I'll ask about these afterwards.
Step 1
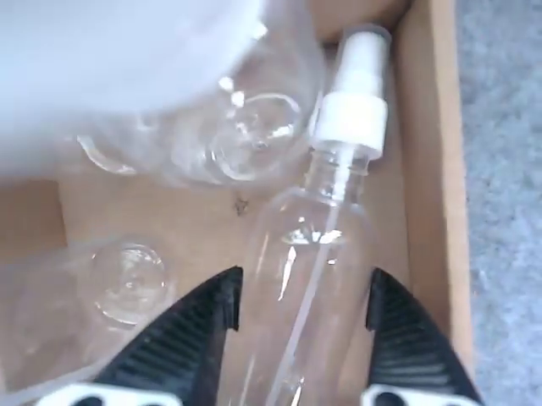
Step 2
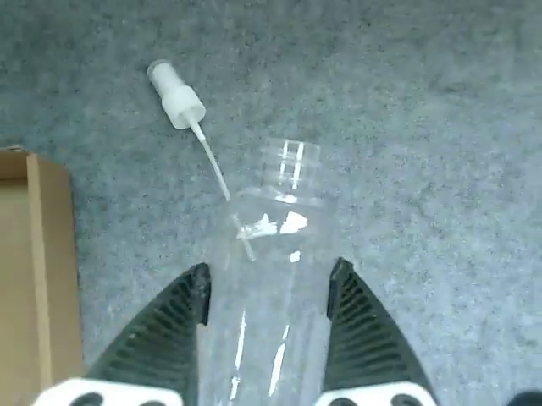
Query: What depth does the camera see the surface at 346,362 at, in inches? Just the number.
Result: 3.3
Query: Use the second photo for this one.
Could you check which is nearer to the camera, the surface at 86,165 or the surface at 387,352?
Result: surface at 387,352
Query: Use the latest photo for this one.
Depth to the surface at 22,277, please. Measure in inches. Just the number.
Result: 9.1
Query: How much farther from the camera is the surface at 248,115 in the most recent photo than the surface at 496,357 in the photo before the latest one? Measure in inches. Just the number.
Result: 4.3
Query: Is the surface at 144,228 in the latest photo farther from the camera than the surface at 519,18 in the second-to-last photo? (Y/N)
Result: Y
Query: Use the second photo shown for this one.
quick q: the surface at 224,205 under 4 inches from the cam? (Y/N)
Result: N
